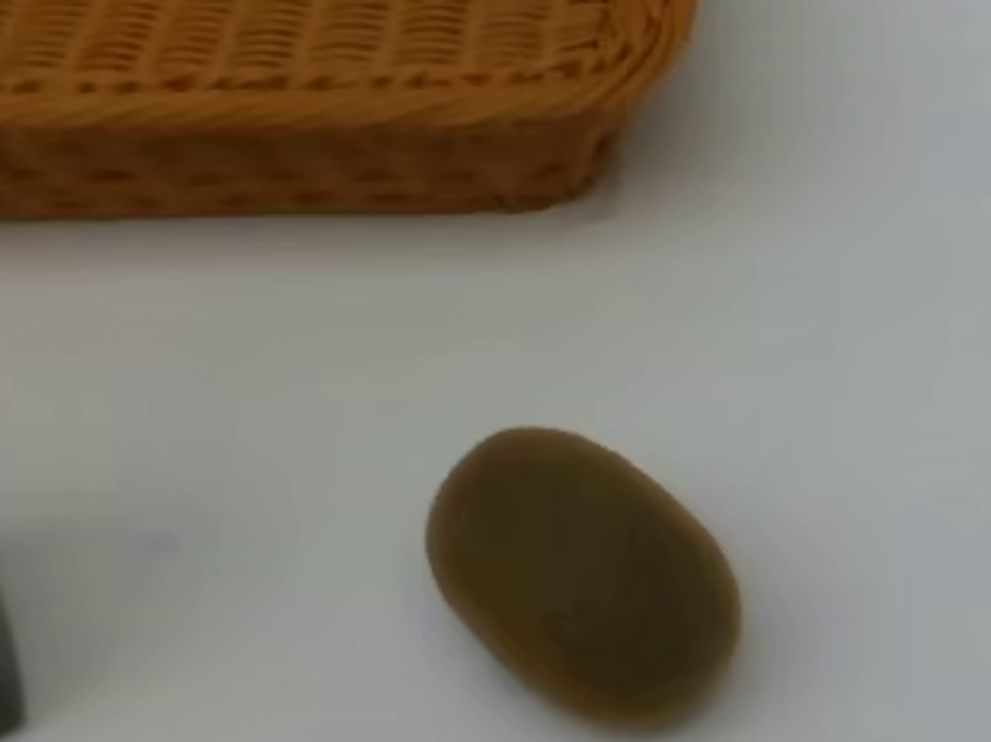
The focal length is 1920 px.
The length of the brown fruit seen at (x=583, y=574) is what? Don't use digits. Eighty-two millimetres.
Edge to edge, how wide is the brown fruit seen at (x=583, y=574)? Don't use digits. Fifty-three millimetres.
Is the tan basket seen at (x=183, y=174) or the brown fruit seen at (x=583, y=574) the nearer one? The brown fruit.
